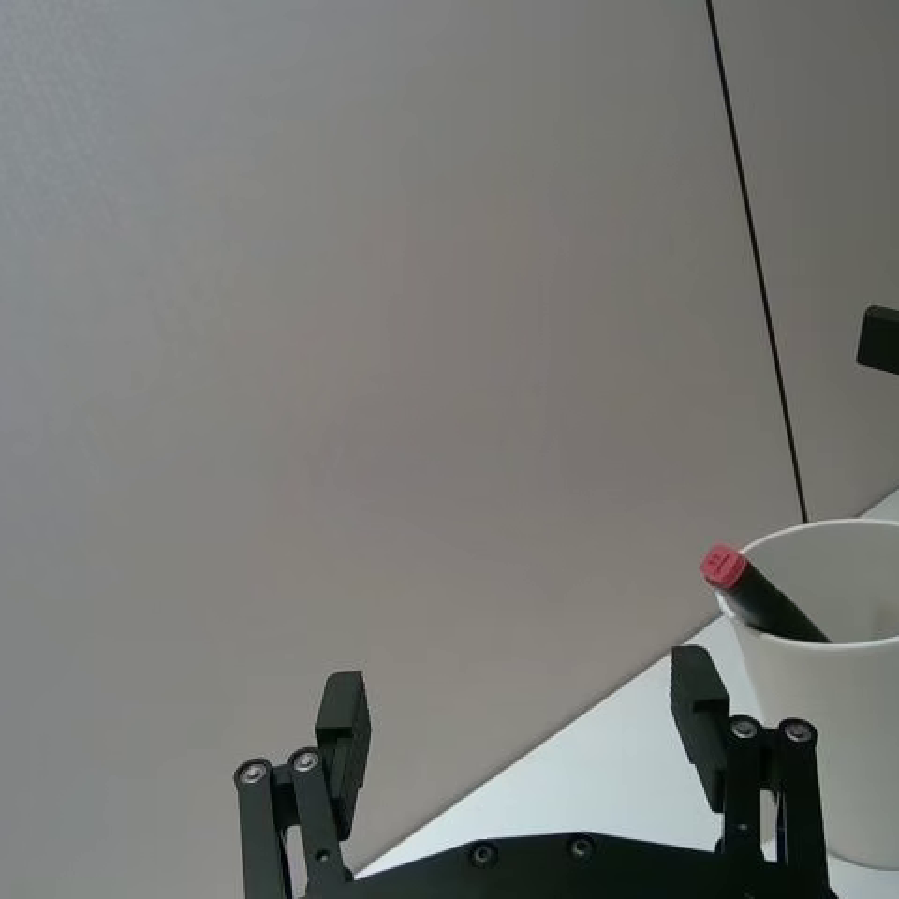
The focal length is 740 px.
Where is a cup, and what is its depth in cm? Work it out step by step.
Location: (888, 589)
Opposite edges: (832, 851), (854, 519)
Apparent size = sqrt((854 - 832)^2 + (851 - 519)^2) = 333 px
True size ≈ 13.1 cm
Depth = focal length * true size / apparent size = 740 * 13.1 / 333 = 29.1 cm
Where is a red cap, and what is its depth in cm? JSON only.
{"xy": [722, 566], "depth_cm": 24.2}
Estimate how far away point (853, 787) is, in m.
0.261
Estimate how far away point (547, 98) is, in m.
0.354
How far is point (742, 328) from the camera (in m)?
0.437
